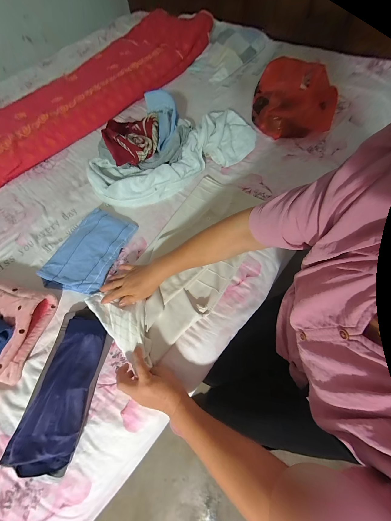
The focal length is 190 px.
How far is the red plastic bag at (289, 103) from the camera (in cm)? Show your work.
Opposite edges: (253, 97), (338, 97)
Real size ≈ 29.2 cm
Size in pixels = 338 − 253 = 85 px
Depth = focal length × real size ÷ size in pixels = 190 × 29.2 ÷ 85 = 65.3 cm
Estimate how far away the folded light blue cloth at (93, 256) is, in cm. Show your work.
Opposite edges: (123, 217), (60, 289)
Real size ≈ 27.0 cm
Size in pixels = √((123 − 60)² + (289 − 217)²) = 96 px
Depth = focal length × real size ÷ size in pixels = 190 × 27.0 ÷ 96 = 53.4 cm
